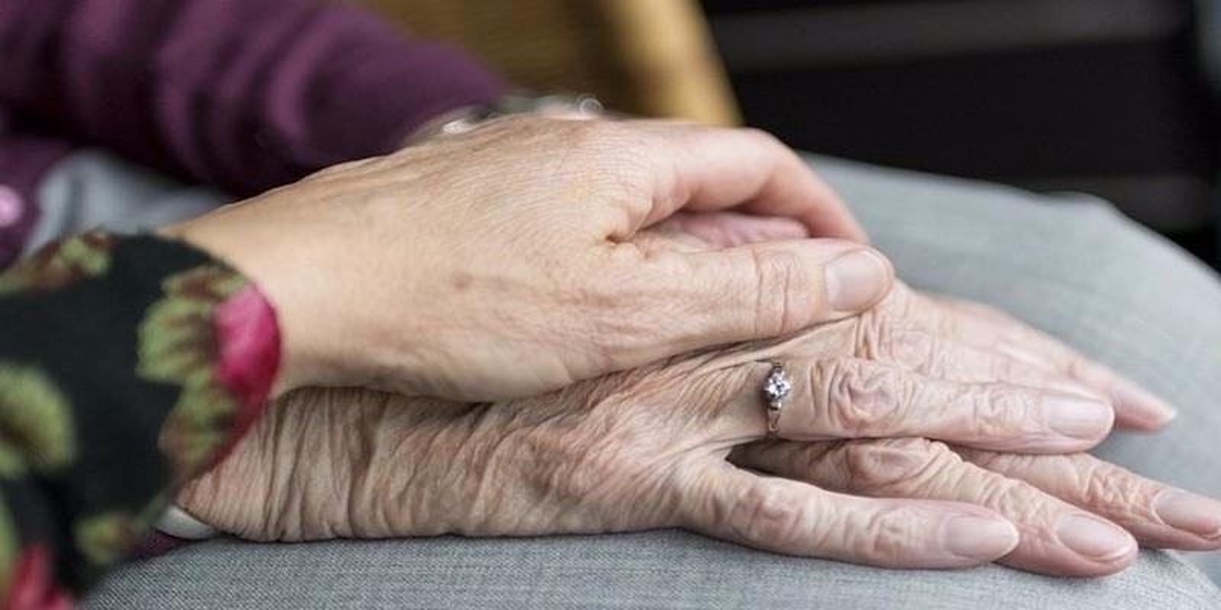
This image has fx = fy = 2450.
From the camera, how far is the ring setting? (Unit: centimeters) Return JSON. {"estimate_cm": 48.8}
